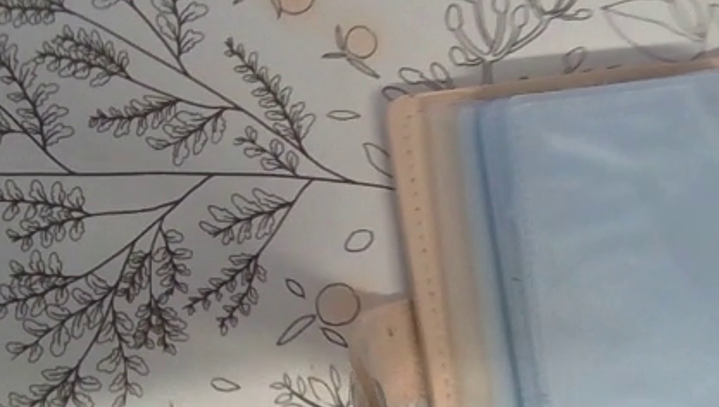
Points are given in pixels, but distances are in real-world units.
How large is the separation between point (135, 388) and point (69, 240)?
0.105 feet

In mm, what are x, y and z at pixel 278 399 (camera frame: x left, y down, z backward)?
(16, 40, -153)

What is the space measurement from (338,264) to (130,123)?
0.05 metres

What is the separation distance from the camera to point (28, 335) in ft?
0.48

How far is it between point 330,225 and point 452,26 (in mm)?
50

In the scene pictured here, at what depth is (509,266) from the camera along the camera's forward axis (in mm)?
160

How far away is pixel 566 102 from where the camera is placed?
15.1 cm

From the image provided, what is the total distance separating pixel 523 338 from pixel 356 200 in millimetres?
46

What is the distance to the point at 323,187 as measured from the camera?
0.510 feet

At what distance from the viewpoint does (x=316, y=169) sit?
6.12 inches

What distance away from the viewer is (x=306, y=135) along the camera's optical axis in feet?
0.51

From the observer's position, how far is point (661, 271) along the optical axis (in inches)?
6.16

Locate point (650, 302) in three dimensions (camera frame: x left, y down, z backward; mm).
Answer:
(-62, 21, -156)

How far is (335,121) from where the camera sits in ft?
0.51

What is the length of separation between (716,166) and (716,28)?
3.4 centimetres

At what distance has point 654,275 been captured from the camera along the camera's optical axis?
15.6cm

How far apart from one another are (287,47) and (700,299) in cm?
10.4

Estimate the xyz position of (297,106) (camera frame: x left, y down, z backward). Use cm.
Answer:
(1.3, -2.0, -15.5)
